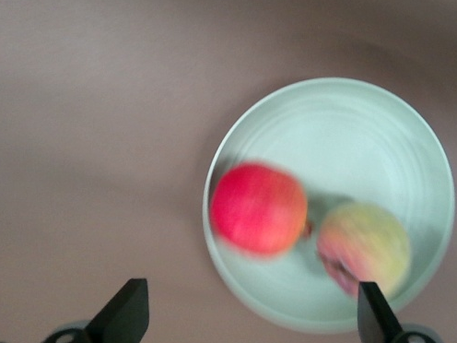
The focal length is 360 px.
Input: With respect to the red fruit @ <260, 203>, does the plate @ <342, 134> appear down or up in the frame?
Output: up
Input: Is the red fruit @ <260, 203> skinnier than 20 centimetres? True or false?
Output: True
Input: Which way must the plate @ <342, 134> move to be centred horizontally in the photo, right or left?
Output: left
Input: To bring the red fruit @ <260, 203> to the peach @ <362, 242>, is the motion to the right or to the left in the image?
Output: right
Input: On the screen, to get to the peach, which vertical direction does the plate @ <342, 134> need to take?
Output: down
